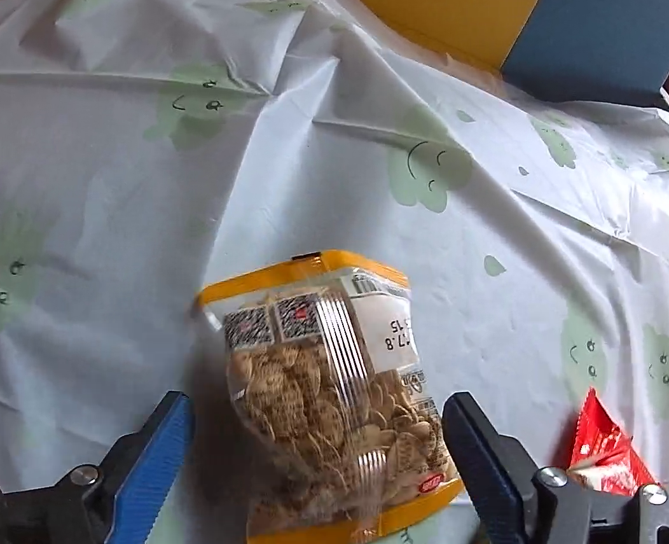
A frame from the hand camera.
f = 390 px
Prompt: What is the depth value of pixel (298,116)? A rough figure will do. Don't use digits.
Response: one hundred eighty-two millimetres

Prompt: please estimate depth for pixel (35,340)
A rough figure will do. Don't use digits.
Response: one hundred eight millimetres

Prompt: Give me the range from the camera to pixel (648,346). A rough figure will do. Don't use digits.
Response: one hundred ninety-five millimetres

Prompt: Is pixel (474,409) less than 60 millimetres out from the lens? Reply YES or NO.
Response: NO

